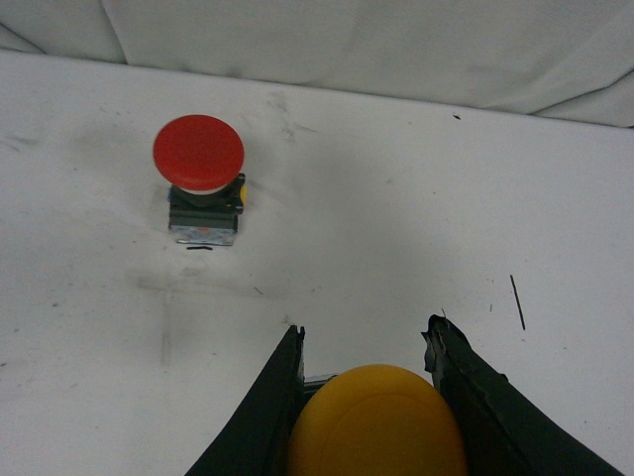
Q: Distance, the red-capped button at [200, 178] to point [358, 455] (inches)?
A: 5
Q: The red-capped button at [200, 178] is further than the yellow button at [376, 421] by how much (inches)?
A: 4
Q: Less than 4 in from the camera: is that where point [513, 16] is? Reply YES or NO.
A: NO
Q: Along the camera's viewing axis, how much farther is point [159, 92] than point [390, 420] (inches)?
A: 8
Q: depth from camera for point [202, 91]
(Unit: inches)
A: 11
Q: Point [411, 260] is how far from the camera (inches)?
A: 10
